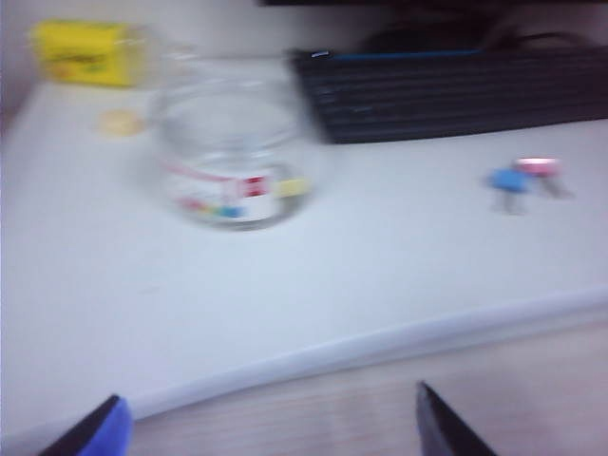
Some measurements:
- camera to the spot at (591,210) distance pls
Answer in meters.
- 0.32 metres
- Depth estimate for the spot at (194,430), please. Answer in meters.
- 0.23 metres
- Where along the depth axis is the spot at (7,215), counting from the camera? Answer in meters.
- 0.28 metres
